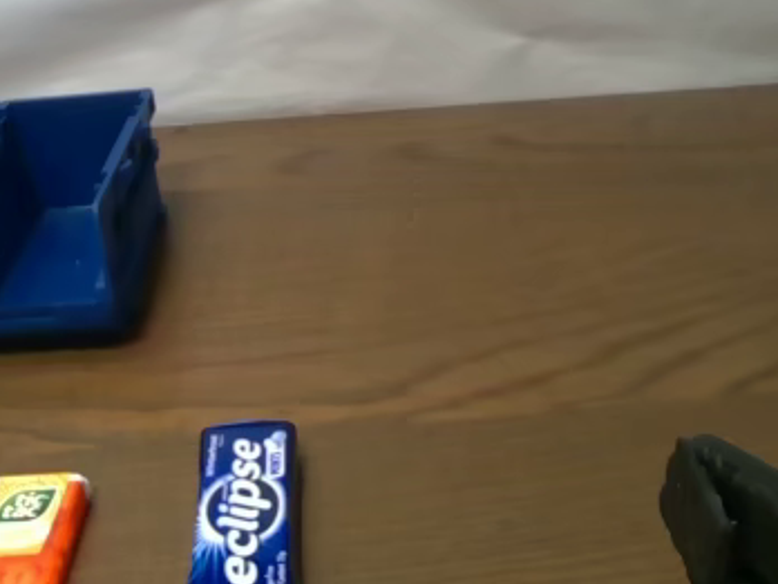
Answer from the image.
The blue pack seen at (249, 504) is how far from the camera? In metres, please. 0.264 m
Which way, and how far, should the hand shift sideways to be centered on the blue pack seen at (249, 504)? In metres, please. left 0.032 m
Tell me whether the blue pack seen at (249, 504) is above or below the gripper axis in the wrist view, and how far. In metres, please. down 0.145 m
